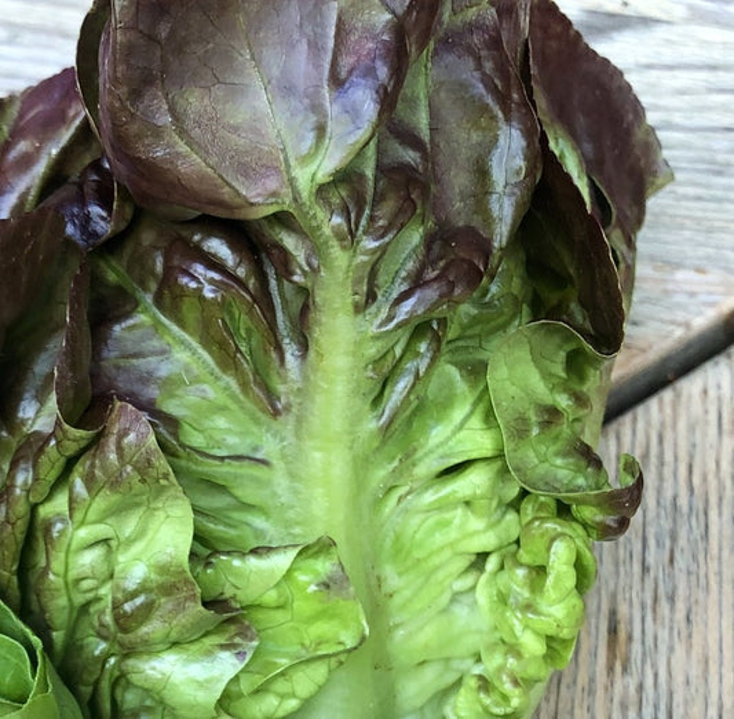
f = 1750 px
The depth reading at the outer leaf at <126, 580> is 411 millimeters.
